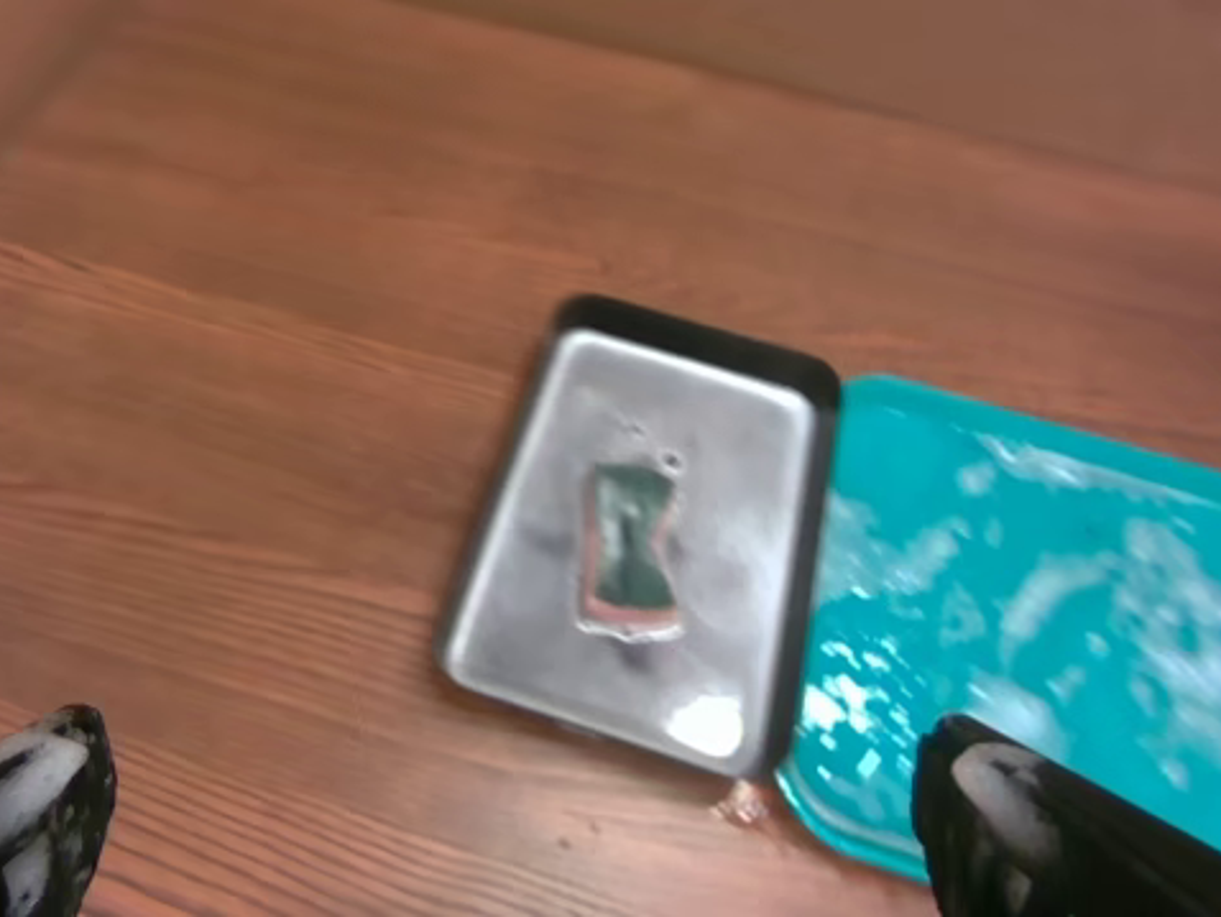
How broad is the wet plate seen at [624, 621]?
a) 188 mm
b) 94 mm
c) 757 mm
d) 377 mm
a
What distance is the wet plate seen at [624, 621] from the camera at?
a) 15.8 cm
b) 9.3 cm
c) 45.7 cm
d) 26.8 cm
c
